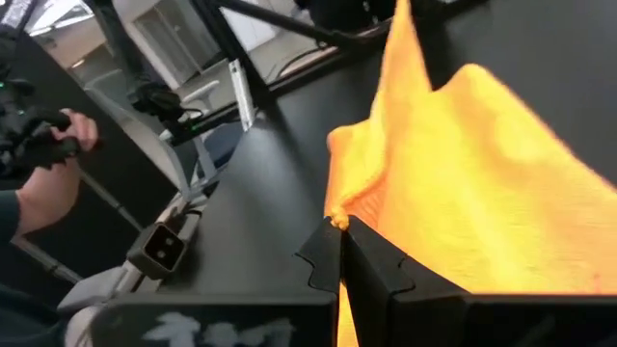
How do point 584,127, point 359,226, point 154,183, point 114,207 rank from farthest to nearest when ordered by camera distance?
point 154,183, point 114,207, point 584,127, point 359,226

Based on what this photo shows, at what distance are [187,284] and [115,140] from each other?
2.658 metres

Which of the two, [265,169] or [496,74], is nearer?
[496,74]

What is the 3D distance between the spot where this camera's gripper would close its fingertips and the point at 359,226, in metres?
0.018

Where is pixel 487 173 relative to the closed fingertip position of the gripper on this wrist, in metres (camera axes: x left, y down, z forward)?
(-0.121, -0.020, 0.119)

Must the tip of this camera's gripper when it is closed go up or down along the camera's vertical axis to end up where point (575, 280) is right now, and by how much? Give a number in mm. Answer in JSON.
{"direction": "down", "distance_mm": 34}

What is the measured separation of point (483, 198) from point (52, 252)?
2489mm

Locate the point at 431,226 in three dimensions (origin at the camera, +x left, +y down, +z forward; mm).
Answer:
(-85, 36, 217)

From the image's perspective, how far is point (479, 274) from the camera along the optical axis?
0.582ft

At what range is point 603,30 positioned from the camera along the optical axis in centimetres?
30.0

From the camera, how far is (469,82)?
313 millimetres

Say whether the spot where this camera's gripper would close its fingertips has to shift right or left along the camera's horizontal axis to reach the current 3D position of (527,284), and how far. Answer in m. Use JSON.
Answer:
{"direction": "right", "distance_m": 0.104}

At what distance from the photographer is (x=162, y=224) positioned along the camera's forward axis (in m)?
0.348

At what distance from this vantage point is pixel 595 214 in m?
0.171

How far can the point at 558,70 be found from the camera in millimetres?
287

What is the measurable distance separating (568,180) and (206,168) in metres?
1.452

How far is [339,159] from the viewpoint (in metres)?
0.342

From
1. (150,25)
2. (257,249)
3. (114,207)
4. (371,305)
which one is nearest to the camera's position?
(371,305)

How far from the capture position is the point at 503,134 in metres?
0.242

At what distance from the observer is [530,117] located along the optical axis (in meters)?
0.248

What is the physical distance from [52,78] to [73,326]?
2253 mm

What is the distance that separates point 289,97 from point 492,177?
45.9cm

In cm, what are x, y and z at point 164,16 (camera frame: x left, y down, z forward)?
(208.7, -230.0, 447.6)

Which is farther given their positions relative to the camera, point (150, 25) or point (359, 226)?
point (150, 25)

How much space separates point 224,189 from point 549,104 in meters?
0.376

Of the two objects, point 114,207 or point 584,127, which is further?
point 114,207

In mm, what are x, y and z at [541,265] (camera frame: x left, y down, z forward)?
(-124, 48, 165)
